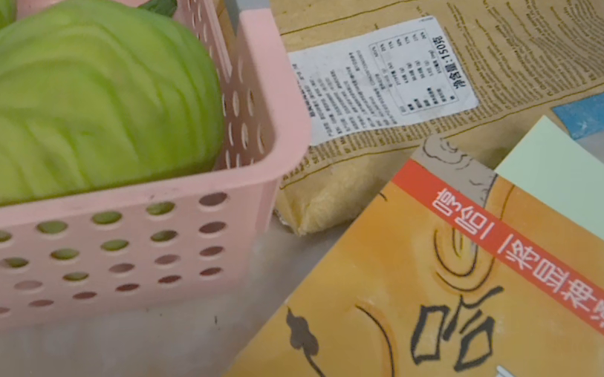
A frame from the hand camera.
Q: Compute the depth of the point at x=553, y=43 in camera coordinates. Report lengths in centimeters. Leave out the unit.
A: 27
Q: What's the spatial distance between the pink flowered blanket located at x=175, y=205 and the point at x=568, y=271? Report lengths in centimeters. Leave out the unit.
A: not in view
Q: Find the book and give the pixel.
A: x=457, y=349
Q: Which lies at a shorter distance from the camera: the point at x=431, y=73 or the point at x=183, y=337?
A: point at x=183, y=337
